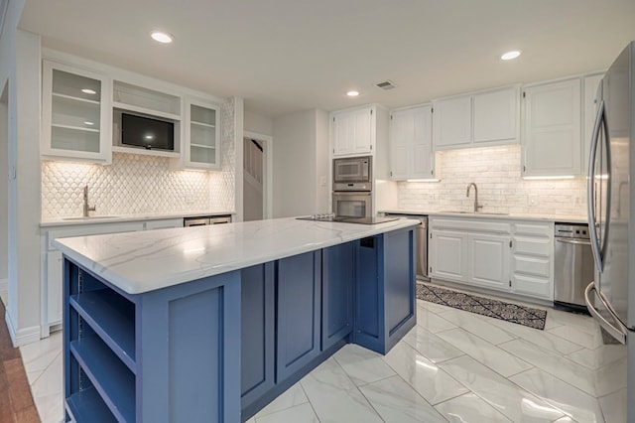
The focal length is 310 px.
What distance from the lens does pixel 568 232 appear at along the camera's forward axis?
10.1 feet

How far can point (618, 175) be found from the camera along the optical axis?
1.39 m

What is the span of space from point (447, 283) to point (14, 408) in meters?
4.04

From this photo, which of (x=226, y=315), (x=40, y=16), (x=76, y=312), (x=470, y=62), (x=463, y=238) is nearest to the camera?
(x=226, y=315)

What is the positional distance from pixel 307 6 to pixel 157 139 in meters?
2.33

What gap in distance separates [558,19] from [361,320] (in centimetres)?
263

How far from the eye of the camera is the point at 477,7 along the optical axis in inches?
84.3

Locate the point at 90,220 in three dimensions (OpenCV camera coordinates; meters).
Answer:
(-1.99, 0.08, 2.74)

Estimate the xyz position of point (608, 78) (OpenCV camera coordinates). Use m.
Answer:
(1.46, -0.66, 1.57)

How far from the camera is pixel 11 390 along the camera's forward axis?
186cm

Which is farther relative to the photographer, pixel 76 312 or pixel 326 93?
pixel 326 93

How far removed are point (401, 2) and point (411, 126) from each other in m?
2.51

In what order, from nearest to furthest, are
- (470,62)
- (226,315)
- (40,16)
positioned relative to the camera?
(226,315), (40,16), (470,62)

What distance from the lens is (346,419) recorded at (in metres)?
1.61

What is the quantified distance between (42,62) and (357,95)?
10.6 ft

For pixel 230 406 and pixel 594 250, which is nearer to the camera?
pixel 230 406

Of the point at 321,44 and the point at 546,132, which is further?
the point at 546,132

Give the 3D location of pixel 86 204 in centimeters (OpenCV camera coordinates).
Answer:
(-232, -7, 315)

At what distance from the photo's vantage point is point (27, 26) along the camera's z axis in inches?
94.0

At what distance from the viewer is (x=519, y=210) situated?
153 inches

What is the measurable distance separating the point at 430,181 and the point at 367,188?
3.16 ft

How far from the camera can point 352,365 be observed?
2113 millimetres

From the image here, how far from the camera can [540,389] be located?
1.86 m
